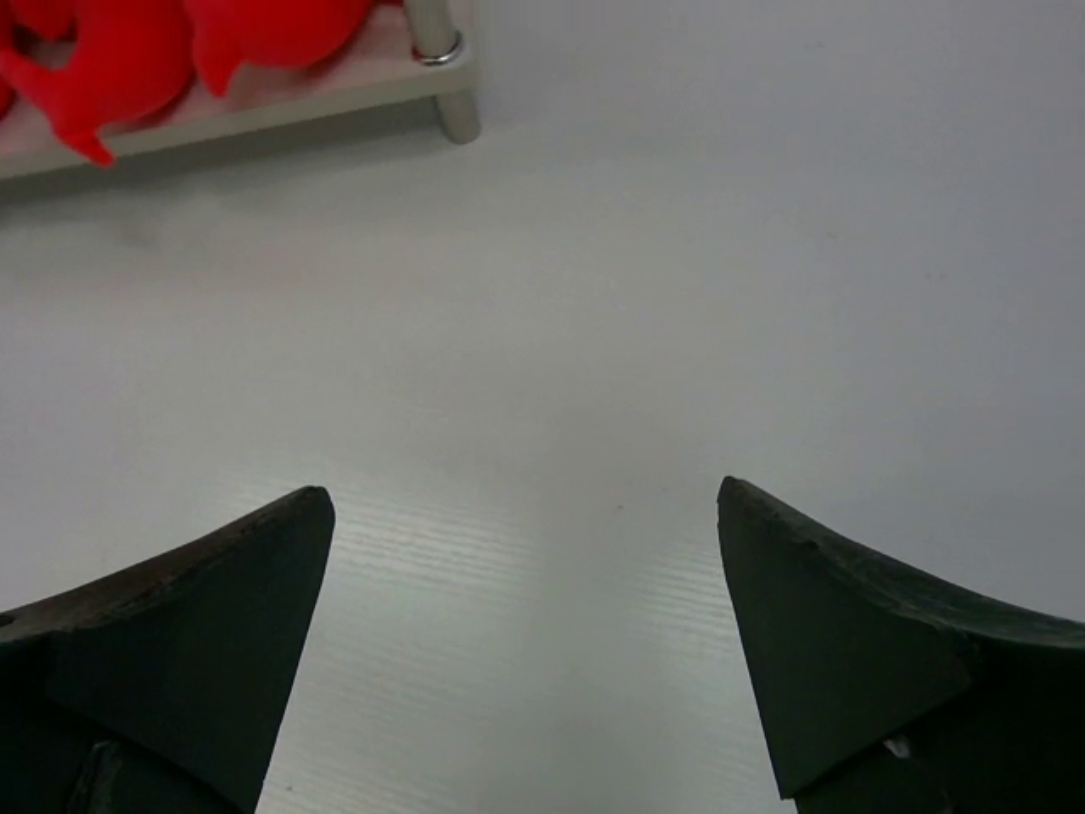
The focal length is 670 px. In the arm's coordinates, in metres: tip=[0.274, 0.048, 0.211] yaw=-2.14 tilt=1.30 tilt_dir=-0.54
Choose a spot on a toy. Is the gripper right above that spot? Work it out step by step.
Toy: at (129, 66)
Where the gripper would land: (586, 615)
Error right in the image ≈ -0.219 m
Error up in the image ≈ 0.263 m
Image right, in the arm's axes = (cos(yaw), sin(yaw)) = (cos(-2.14), sin(-2.14)) = (-0.539, -0.842)
Image up, in the arm's axes = (-sin(yaw), cos(yaw)) = (0.842, -0.539)
Move = error right × image right + error up × image up = -0.219 × (-0.539, -0.842) + 0.263 × (0.842, -0.539) = (0.339, 0.043) m
New position = tip + move = (0.274, 0.048) + (0.339, 0.043) = (0.613, 0.091) m
Length of the move = √(0.339² + 0.043²) = 0.342 m
Lined up (within 0.02 m)? 0.342 ≥ 0.02, so no
